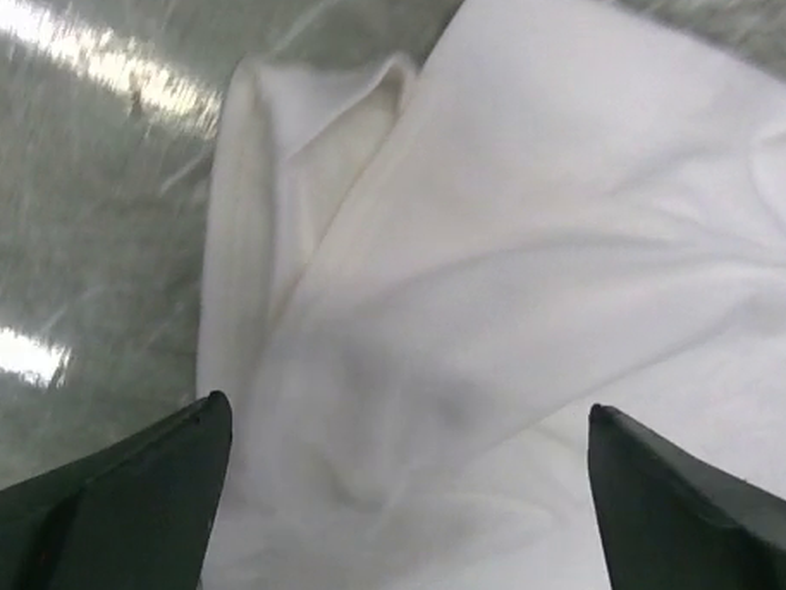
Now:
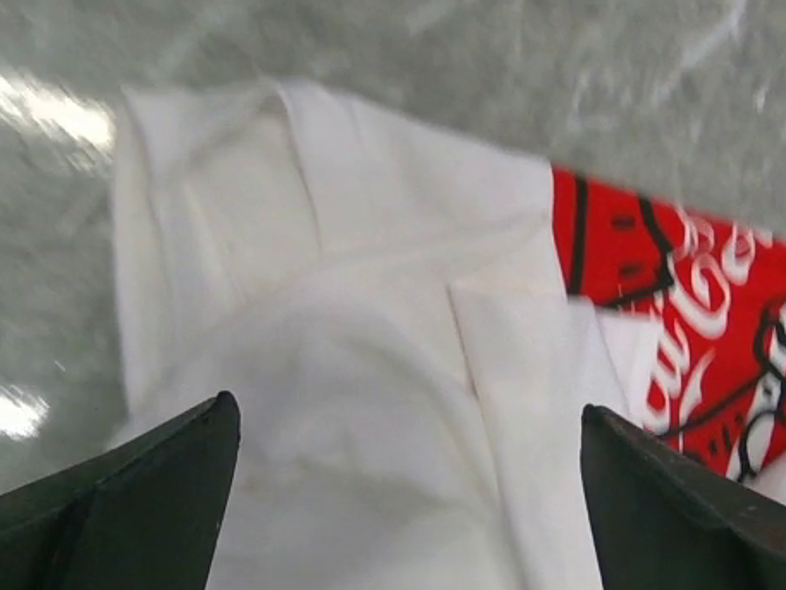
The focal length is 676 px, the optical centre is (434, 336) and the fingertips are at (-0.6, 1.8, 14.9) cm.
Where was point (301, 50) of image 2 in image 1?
[427, 42]
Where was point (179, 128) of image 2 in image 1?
[295, 102]
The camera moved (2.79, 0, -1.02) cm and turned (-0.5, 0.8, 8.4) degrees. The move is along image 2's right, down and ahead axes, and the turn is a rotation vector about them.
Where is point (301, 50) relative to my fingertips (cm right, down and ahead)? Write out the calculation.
In image 1: (427, 42)
Lens distortion: small
Without the rotation = (427, 42) rotated by (0.5, -0.8, -8.4) degrees = (374, 40)
Disparity in x = 374 - 301 = 73 px
Pixels from centre = 374 - 434 = -60 px
Depth = (focal length * move right - pixels from centre * move ahead) / disparity = (676 * 2.79 - (-60) * (-1.02)) / 73 = (1886.04 - 61.2) / 73 = 1824.84 / 73 = 25.0 cm
Right of the camera = (x - centre x) * depth / focal length = (301 - 434) * 25.0 / 676 = -4.9 cm
Down from the camera = (y - centre y) * depth / focal length = (50 - 336) * 25.0 / 676 = -10.6 cm
Offset = (right, down, depth) - fingertips = (-4.9, -10.6, 25.0) - (-0.6, 1.8, 14.9) = (-4.3, -12.4, 10.1) cm
Would the fingertips close on that exact spot? no
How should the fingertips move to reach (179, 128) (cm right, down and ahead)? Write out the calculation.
In image 1: (295, 102)
Lens distortion: small
Without the rotation = (295, 102) rotated by (0.5, -0.8, -8.4) degrees = (251, 118)
Disparity in x = 251 - 179 = 72 px
Pixels from centre = 251 - 434 = -183 px
Depth = (focal length * move right - pixels from centre * move ahead) / disparity = (676 * 2.79 - (-183) * (-1.02)) / 72 = (1886.04 - 186.66) / 72 = 1699.38 / 72 = 23.6 cm
Right of the camera = (x - centre x) * depth / focal length = (179 - 434) * 23.6 / 676 = -8.9 cm
Down from the camera = (y - centre y) * depth / focal length = (128 - 336) * 23.6 / 676 = -7.3 cm
Offset = (right, down, depth) - fingertips = (-8.9, -7.3, 23.6) - (-0.6, 1.8, 14.9) = (-8.3, -9.1, 8.7) cm
Would the fingertips close on that exact spot? no
